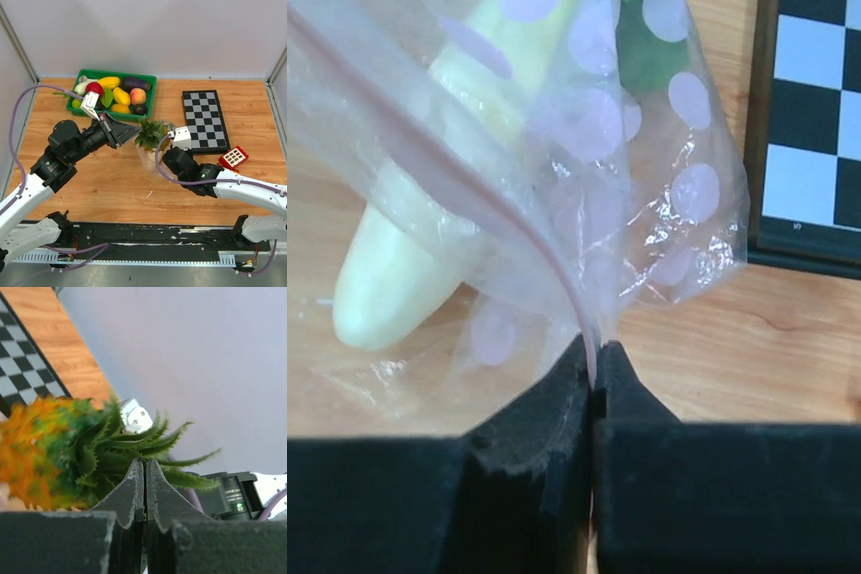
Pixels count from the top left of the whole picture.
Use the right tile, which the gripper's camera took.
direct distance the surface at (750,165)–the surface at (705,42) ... 9 cm
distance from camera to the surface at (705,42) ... 29 cm
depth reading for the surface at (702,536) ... 3 cm
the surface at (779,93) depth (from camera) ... 24 cm
